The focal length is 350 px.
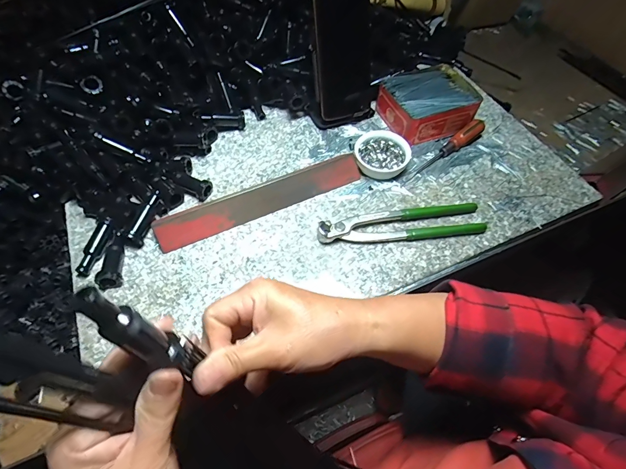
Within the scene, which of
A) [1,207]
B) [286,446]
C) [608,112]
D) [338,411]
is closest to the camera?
[1,207]

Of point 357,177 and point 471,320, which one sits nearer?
point 471,320

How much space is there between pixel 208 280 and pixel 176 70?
1.062ft

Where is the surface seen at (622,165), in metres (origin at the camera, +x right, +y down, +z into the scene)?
(0.464, -0.103, 0.528)

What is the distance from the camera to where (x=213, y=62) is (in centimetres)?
50.1

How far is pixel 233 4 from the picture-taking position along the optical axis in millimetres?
523

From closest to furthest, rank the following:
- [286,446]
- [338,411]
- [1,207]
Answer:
[1,207]
[286,446]
[338,411]

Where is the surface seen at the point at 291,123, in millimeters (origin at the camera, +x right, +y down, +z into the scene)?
(-33, -168, 532)

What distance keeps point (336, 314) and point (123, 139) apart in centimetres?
35.4

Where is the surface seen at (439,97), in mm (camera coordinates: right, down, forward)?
(184, -199, 510)

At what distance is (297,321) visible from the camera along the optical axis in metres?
0.231

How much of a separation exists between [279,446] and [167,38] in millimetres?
579

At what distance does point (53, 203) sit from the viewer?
43.1 centimetres

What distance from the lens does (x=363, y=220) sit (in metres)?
0.422

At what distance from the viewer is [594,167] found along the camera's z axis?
53.3 centimetres

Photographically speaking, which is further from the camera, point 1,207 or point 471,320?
point 1,207

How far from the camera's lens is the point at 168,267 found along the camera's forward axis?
1.289ft

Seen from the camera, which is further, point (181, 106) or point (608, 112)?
point (608, 112)

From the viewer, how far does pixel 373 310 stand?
0.837ft

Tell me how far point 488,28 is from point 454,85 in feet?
1.185

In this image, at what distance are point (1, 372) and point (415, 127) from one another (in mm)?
547

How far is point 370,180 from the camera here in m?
0.468

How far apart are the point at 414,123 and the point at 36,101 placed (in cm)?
47.4
